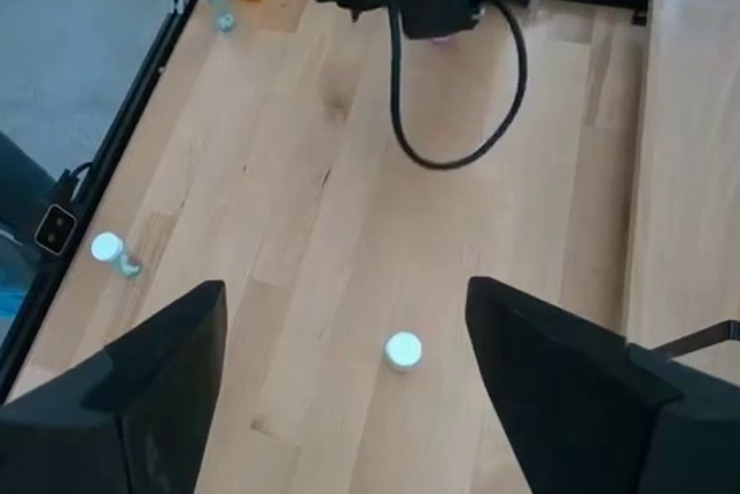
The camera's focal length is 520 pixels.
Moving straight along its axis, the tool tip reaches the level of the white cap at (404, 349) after 0.25 meters.
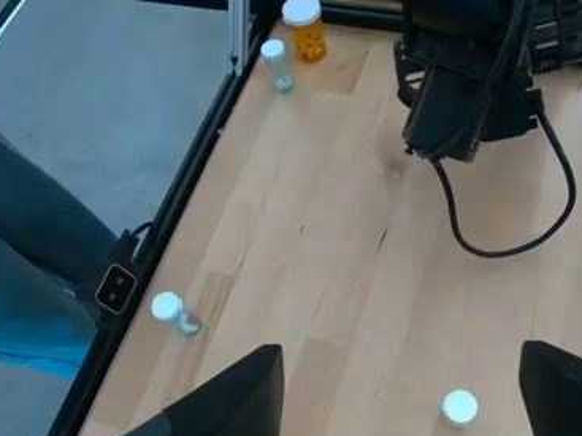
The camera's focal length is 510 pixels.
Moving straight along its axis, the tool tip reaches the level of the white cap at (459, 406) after 0.25 meters.
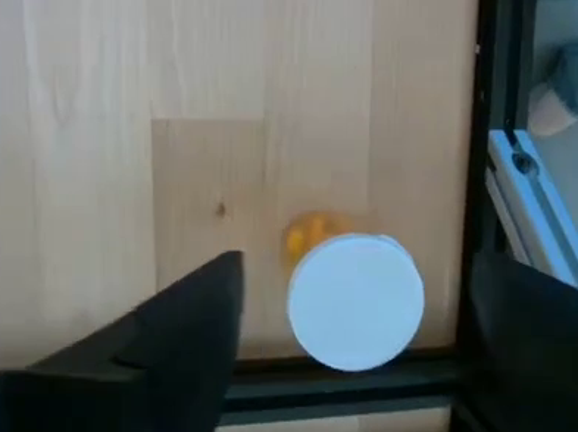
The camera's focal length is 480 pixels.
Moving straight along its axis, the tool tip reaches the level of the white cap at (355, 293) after 0.04 meters.
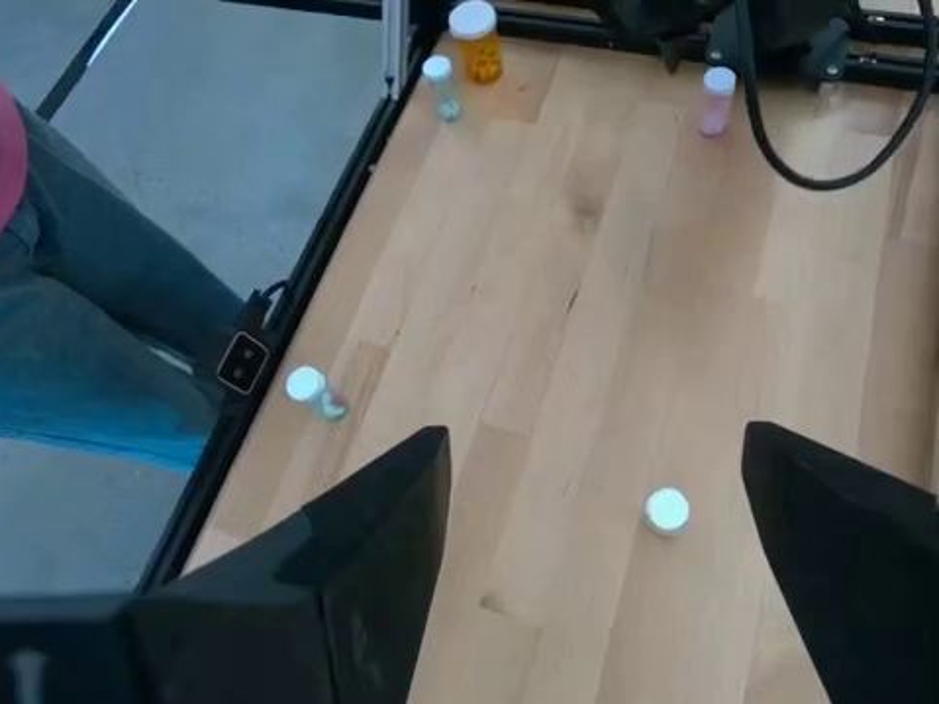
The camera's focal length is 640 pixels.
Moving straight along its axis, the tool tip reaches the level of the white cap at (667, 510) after 0.25 meters.
